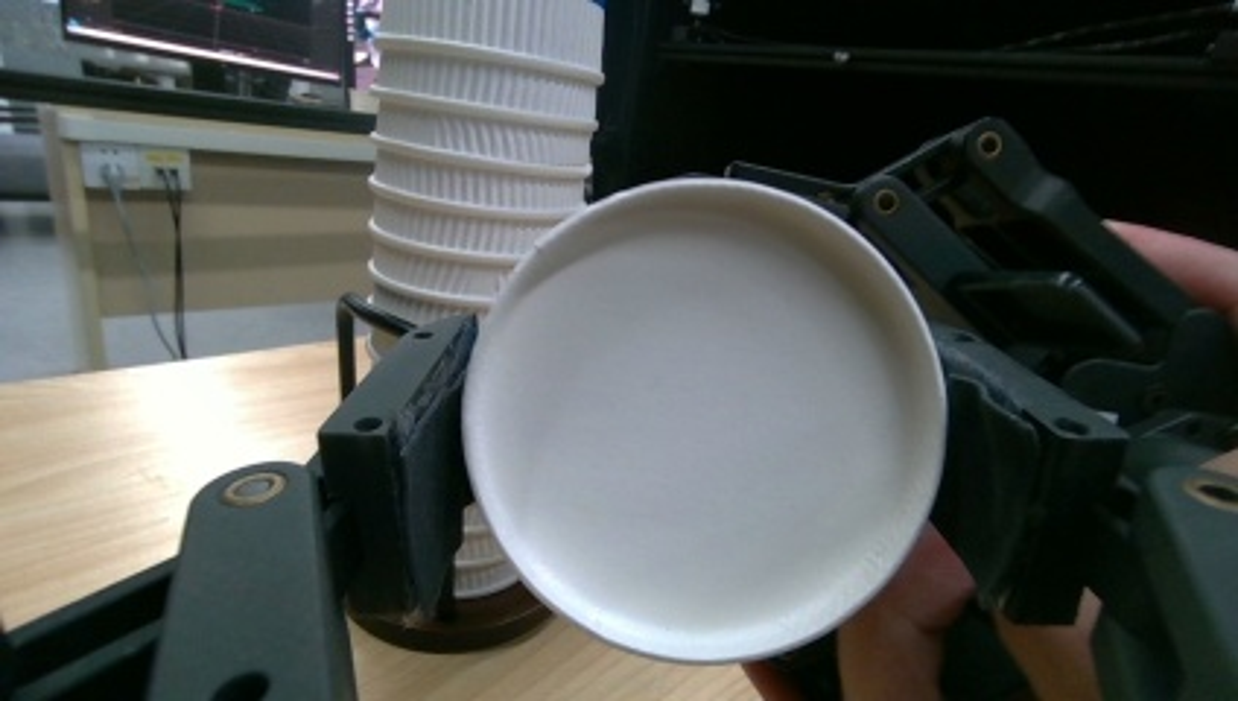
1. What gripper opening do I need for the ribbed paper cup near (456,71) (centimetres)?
~1.6 centimeters
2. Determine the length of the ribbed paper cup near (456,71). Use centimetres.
~6.8 centimeters
